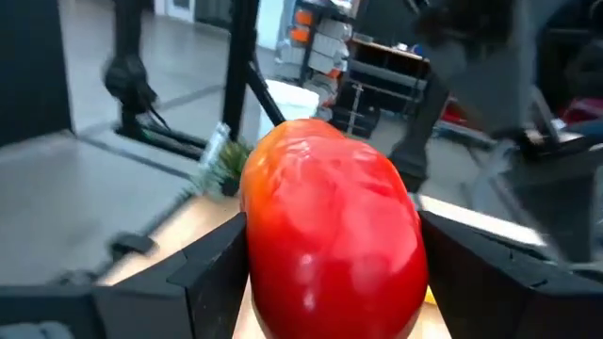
Prompt: What is the true 3D distance from the spot at column 211, row 311 to the mango @ column 332, row 231? Round it. Say it as you would aloud.
Response: Three centimetres.

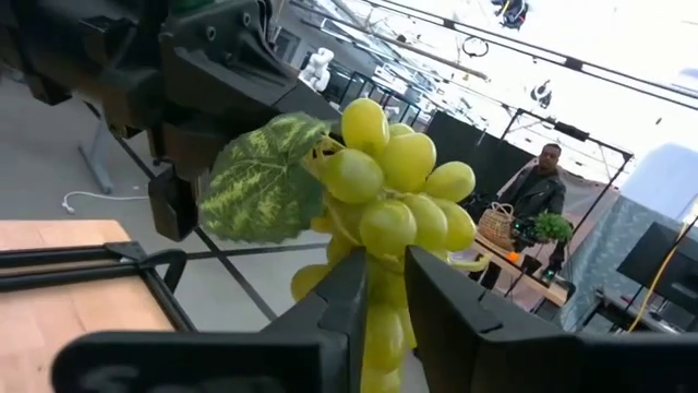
Prompt: What is the true 3D distance from the lowest grapes @ column 384, row 311 to the spot at column 426, row 298? Round it. Say it as you would aloud.
Response: Three centimetres.

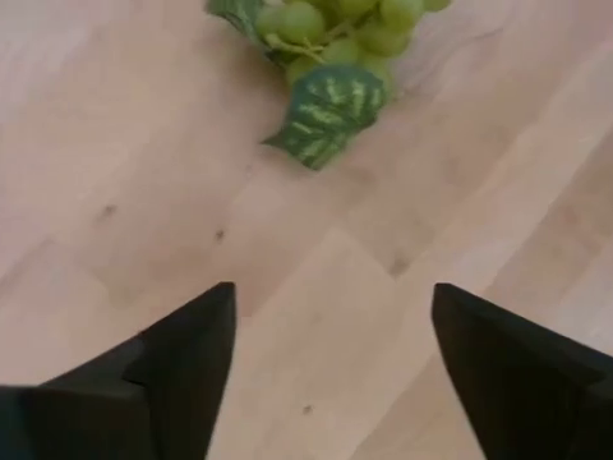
Prompt: What is the true 3D distance from the spot at column 365, row 337 to the leaf @ column 323, row 115? Round it. Say it as you would aloud.
Response: Twelve centimetres.

